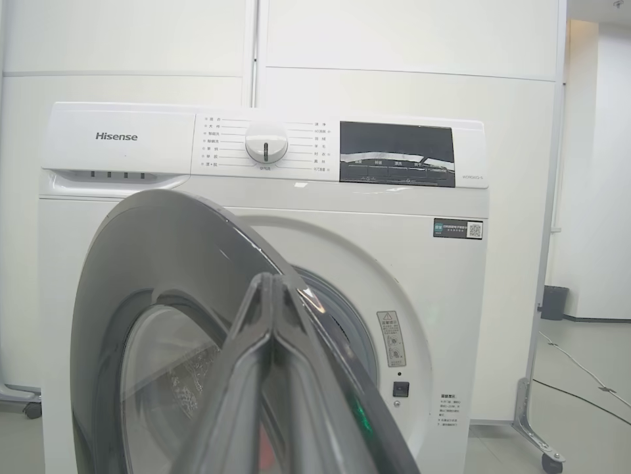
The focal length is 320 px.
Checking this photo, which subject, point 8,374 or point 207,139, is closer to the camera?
point 207,139

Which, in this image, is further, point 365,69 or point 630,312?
point 630,312

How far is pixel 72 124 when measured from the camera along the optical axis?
396mm

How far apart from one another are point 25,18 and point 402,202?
128.4 cm

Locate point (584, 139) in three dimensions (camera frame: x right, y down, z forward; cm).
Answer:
(221.7, -80.6, 286.6)

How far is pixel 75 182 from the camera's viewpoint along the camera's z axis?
15.44 inches

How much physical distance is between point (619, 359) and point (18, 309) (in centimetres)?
313.1

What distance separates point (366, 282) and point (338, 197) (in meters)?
0.118

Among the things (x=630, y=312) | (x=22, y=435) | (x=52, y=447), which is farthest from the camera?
(x=630, y=312)

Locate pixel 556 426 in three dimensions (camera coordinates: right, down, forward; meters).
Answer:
(0.914, 0.721, 1.243)

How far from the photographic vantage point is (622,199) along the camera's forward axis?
2877 millimetres

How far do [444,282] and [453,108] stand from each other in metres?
0.783

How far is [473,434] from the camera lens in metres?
1.157

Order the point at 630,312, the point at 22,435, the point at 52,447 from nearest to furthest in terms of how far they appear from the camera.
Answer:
the point at 52,447 < the point at 22,435 < the point at 630,312

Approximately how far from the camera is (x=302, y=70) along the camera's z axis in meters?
0.986

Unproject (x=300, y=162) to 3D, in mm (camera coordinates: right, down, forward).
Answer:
(-20, -95, 419)

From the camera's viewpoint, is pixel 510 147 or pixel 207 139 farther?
pixel 510 147

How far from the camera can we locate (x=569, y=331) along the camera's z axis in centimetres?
265.9

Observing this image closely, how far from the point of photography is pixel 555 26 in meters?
1.033

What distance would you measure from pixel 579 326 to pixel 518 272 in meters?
2.466

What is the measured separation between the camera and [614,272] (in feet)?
9.568

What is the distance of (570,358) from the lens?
2.030 m

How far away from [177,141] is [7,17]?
3.560 ft
